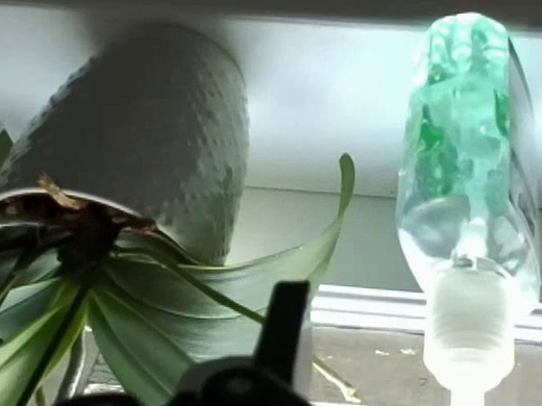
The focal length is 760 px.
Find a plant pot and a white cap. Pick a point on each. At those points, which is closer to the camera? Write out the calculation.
Plant pot: at (136, 138), depth ≈ 25.5 cm
White cap: at (469, 310), depth ≈ 21.7 cm
Compare the depths: 21.7 < 25.5
Answer: white cap
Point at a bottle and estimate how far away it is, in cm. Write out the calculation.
Location: (465, 178)
Edges: (397, 220), (534, 213)
Span in the image = √((534 − 397)² + (220 − 213)²) = 137 px
Physical span ≈ 4.3 cm
Distance from the camera = focal length × physical span ÷ span in the image = 760 × 4.3 ÷ 137 = 23.9 cm
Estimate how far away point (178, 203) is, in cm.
25.0
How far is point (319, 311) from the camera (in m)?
0.35
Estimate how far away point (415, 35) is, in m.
0.30
